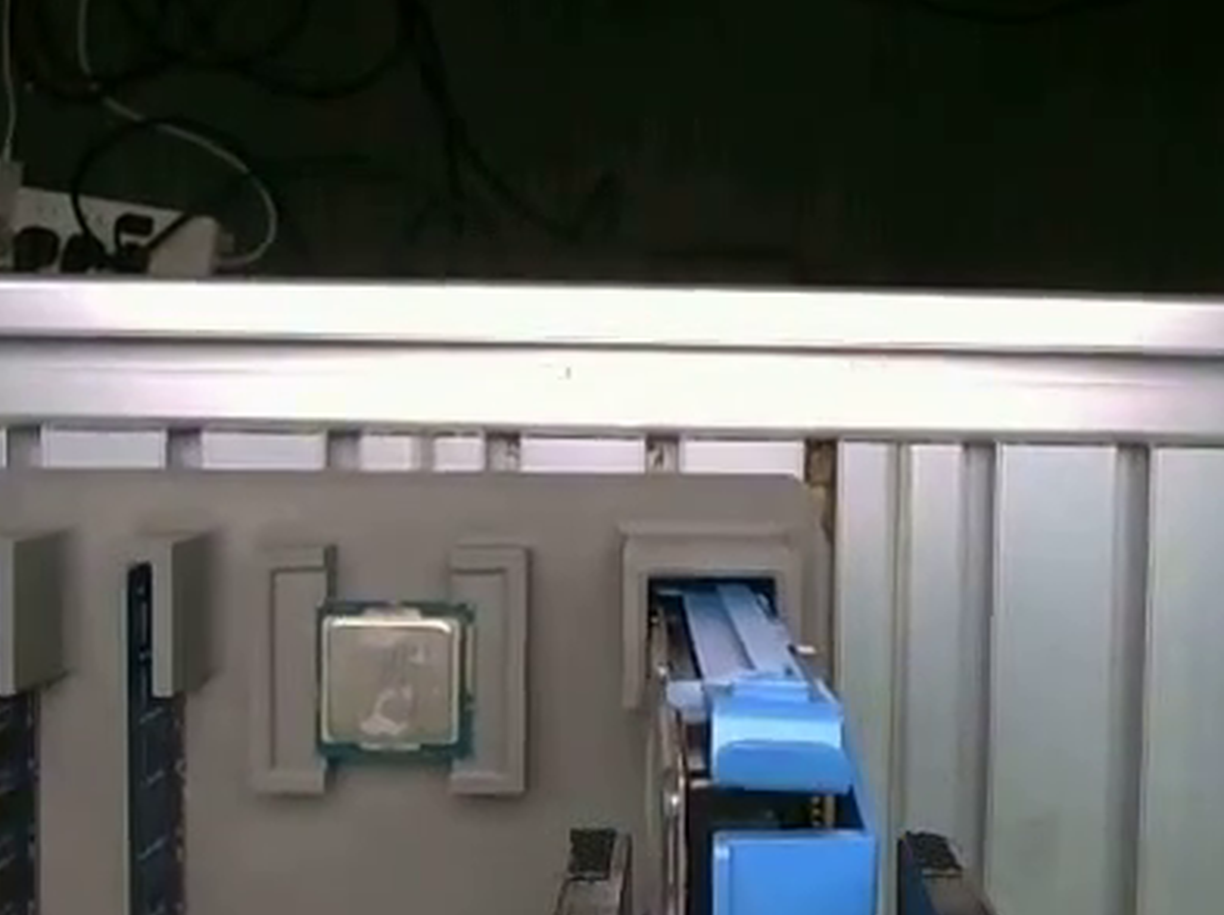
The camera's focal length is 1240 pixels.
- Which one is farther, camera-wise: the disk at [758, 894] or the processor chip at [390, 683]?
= processor chip
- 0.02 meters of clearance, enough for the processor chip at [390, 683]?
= no
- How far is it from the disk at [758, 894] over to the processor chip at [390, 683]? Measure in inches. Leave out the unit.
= 6.2
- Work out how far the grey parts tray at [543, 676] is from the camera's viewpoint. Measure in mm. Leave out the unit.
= 298
